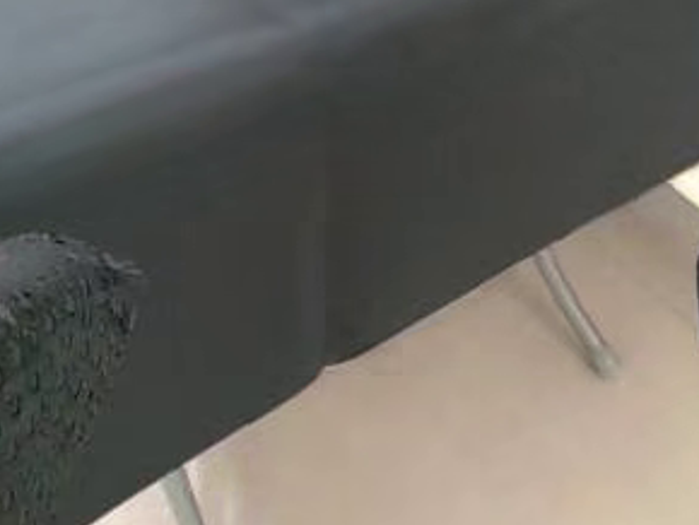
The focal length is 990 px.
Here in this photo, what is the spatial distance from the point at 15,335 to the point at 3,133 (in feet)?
0.49

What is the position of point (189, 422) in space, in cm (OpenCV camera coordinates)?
(-4.5, 4.5, 27.9)

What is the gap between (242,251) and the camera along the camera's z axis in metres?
0.25

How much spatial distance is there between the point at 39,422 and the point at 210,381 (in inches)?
7.71

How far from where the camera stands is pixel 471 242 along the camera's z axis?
12.01 inches

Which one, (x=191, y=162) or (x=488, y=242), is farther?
(x=488, y=242)

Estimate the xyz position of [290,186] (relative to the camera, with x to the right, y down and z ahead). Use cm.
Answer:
(-1.5, -1.9, 24.6)

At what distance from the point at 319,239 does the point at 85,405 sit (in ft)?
0.57

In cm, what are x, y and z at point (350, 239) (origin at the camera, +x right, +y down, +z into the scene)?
(0.0, -0.7, 27.2)

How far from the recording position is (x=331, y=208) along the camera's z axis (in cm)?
25.9

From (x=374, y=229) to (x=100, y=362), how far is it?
0.18 m

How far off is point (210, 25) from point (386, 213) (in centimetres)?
7.4

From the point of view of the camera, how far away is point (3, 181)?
207 mm

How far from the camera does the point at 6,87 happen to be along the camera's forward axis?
0.718ft

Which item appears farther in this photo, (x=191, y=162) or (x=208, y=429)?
(x=208, y=429)

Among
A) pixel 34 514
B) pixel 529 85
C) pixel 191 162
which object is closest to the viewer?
pixel 34 514

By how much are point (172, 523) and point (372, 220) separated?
74.0 cm

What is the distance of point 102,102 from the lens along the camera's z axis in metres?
0.22

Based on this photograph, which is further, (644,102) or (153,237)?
(644,102)

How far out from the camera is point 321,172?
24.9 centimetres

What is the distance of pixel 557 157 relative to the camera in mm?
304

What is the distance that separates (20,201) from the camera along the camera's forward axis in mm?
208

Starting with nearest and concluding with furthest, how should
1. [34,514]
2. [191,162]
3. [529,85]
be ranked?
[34,514] → [191,162] → [529,85]
